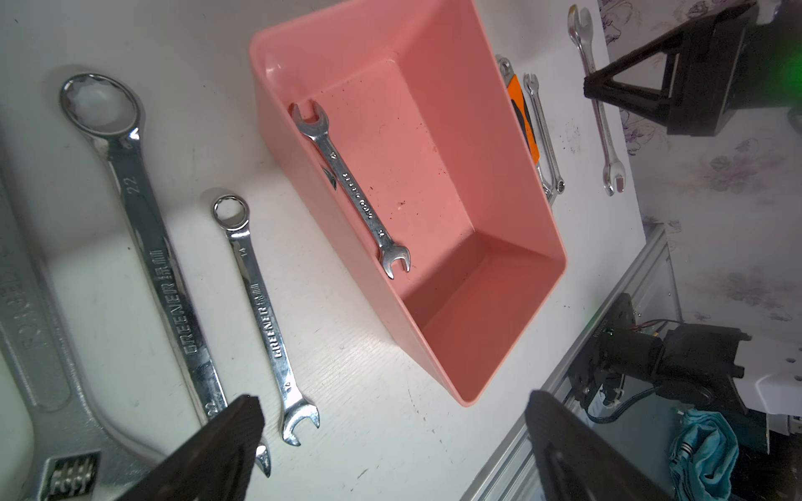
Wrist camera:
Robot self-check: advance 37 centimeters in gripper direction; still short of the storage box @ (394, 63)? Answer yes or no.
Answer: no
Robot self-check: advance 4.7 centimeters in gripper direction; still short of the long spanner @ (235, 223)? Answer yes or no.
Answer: yes
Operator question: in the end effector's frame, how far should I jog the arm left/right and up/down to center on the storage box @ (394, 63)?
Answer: Move 0.2 centimeters left and 11.2 centimeters up.
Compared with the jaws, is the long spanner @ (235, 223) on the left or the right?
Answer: For the long spanner @ (235, 223), it's left.
